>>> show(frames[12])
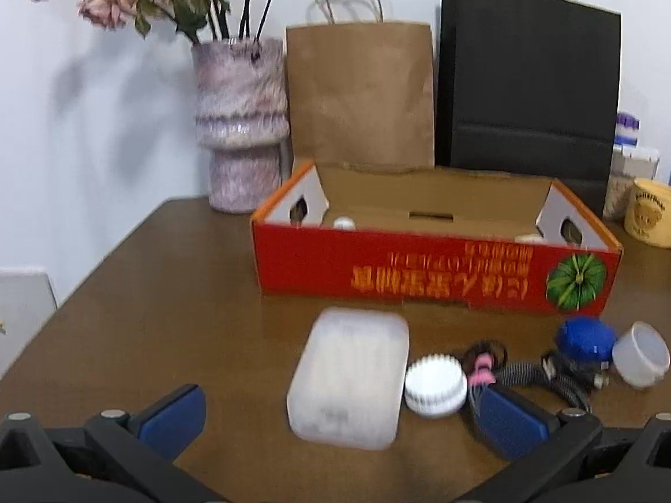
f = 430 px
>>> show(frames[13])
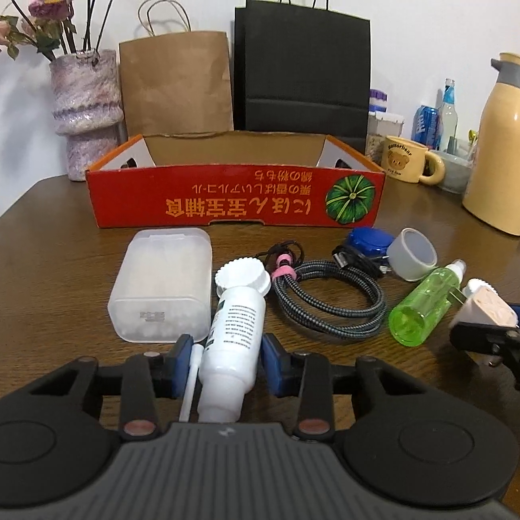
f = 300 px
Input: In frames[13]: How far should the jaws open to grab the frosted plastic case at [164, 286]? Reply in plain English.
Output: I'd estimate 64 millimeters.
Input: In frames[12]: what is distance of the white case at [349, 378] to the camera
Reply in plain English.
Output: It's about 244 millimeters away.
